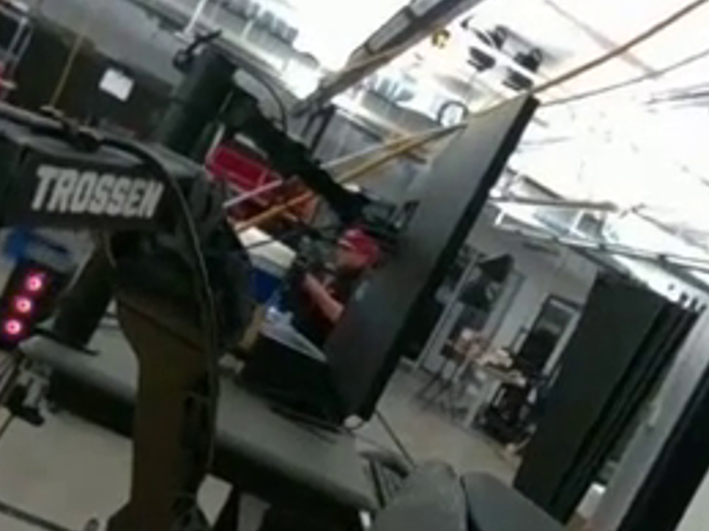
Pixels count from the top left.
Relative to the camera, pixel x=584, y=34 is deeper than pixel x=195, y=102 by 3.61 m.
Measured in 3D, the distance from pixel x=650, y=173 to pixel x=261, y=4 is 2.32 m.
Measured from the camera, pixel x=420, y=269 is 1.10 m away.
Pixel x=529, y=56 sits 4.86 m from the camera.
